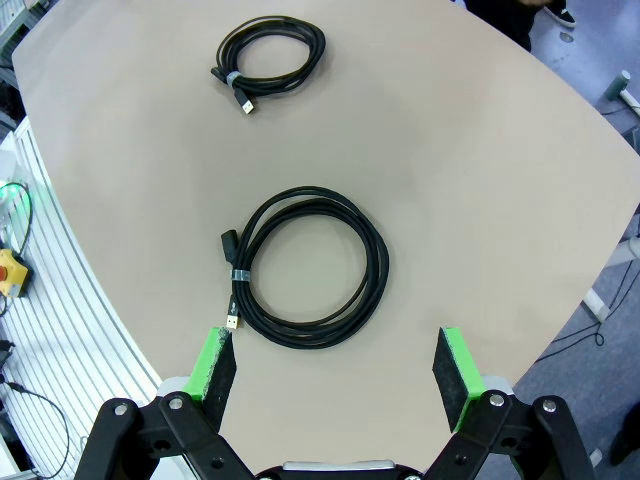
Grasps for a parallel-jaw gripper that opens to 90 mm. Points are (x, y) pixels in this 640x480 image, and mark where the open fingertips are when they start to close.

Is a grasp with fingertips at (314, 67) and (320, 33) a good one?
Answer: No

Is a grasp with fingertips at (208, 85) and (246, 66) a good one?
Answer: Yes

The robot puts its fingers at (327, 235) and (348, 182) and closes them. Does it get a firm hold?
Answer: Yes

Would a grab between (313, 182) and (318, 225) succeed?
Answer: Yes

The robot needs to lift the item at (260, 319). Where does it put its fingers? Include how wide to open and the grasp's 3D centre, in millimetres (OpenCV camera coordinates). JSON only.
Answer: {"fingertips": [[330, 230], [355, 194]], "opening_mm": 45, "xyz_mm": [21, -37, 360]}

